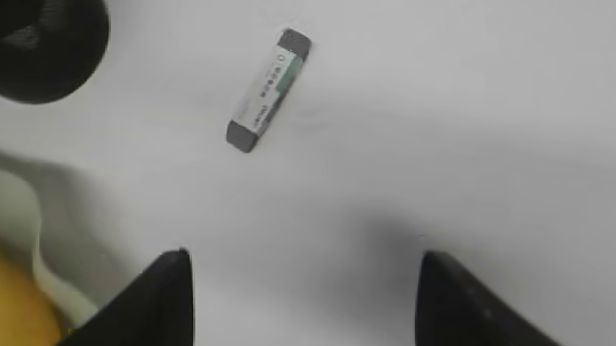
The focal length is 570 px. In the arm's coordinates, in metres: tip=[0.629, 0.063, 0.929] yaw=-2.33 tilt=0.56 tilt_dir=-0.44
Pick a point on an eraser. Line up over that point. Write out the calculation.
Eraser: pixel (268, 91)
Where the gripper would land: (359, 260)
Gap right in the picture ~ -0.044 m
Gap up in the picture ~ 0.082 m
Picture right, in the arm's axes = (cos(yaw), sin(yaw)) = (cos(-2.33), sin(-2.33)) = (-0.688, -0.725)
Picture up, in the arm's axes = (-sin(yaw), cos(yaw)) = (0.725, -0.688)
Move = gap right * picture right + gap up * picture up = -0.044 * (-0.688, -0.725) + 0.082 * (0.725, -0.688) = (0.090, -0.025) m
Goal = tip + move = (0.629, 0.063) + (0.090, -0.025) = (0.719, 0.038) m
Length of the move = sqrt(0.090**2 + (-0.025)**2) = 0.093 m
Lined up before the move (within 0.02 m)? 0.093 >= 0.02, so no
